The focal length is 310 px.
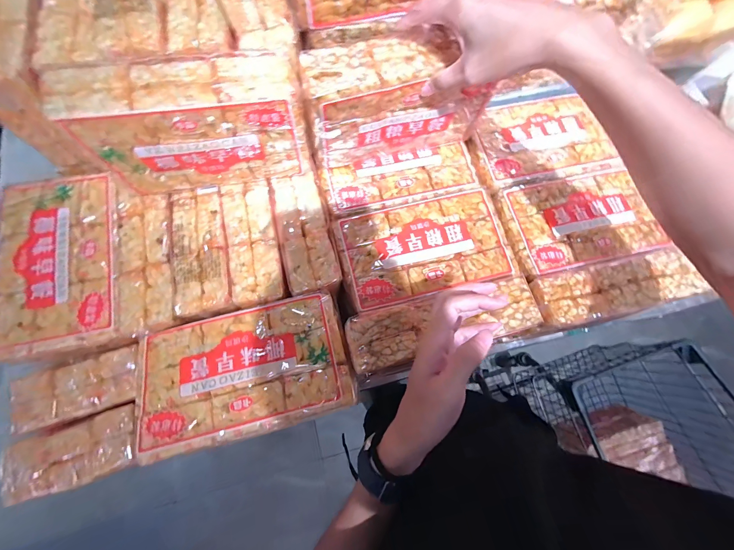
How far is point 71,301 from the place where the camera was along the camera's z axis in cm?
37.0

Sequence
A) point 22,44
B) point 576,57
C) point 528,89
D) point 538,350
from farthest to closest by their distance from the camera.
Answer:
point 538,350, point 528,89, point 22,44, point 576,57

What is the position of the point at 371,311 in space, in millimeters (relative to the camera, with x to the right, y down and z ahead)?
(6, 43, 365)

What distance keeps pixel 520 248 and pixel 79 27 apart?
0.572 metres

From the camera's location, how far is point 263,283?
38.6 centimetres

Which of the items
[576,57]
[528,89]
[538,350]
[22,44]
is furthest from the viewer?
[538,350]

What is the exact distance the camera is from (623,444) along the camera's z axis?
860mm

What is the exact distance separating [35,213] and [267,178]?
294mm

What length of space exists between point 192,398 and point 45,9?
0.438 metres

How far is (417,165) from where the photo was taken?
0.460m

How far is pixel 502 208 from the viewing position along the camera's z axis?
0.447m

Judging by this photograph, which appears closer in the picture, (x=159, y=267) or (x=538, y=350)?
(x=159, y=267)

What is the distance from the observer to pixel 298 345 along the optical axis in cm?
36.5

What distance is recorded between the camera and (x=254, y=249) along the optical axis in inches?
15.64

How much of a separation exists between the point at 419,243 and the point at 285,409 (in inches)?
10.21

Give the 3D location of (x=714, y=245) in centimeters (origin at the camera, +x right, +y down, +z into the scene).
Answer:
(28.6, -2.4, 25.3)

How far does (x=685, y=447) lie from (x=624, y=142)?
1.040 m

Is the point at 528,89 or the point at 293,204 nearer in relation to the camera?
the point at 293,204

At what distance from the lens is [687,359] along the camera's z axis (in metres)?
0.770

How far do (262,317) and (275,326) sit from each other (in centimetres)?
2.0

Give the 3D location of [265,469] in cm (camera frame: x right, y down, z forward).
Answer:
(-52.7, 100.9, 159.7)

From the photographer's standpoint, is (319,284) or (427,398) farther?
(319,284)

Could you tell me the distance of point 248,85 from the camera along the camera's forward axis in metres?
0.307
